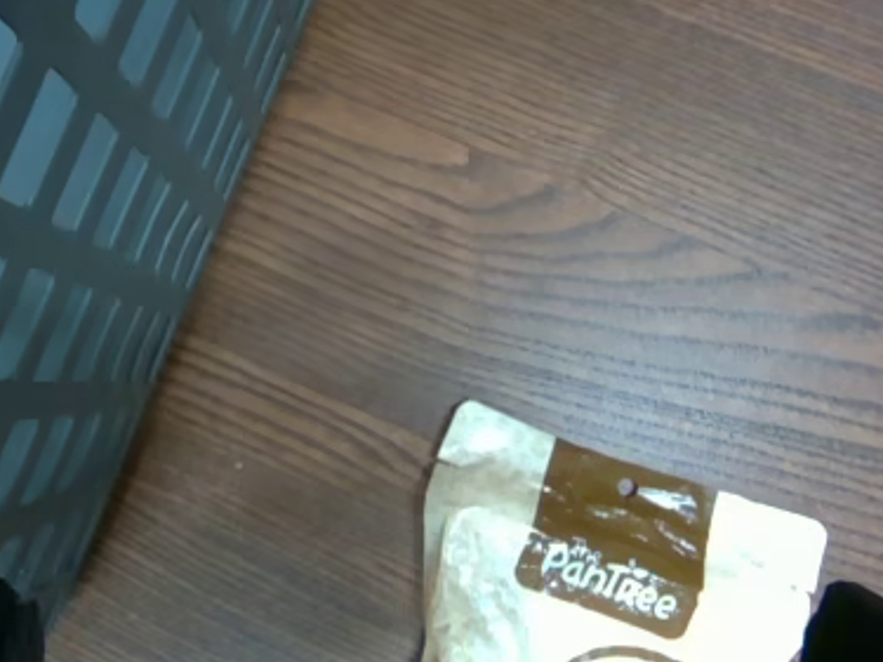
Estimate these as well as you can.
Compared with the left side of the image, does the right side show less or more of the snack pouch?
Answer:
More
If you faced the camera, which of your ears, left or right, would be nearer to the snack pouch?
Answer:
Left
